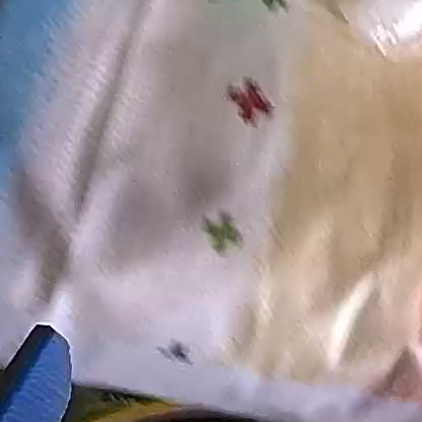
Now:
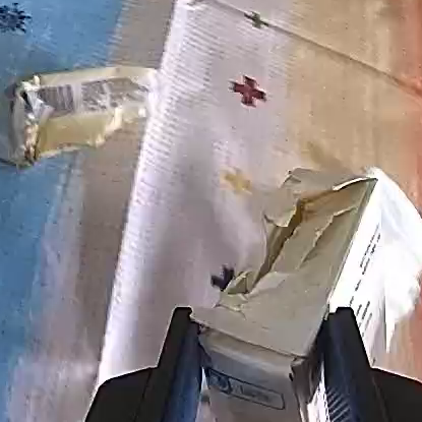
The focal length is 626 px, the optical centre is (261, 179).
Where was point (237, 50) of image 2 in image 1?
out of view
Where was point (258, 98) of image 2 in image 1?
out of view
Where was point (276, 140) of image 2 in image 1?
out of view
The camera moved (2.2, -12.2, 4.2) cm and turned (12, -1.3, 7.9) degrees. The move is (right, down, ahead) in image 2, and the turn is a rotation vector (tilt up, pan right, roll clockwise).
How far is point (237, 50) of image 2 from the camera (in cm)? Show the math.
Same point in image 1: out of view, so can't triangulate
Estimated depth: about 37.0 cm
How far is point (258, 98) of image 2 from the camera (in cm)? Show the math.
Same point in image 1: out of view, so can't triangulate
Estimated depth: about 35.9 cm
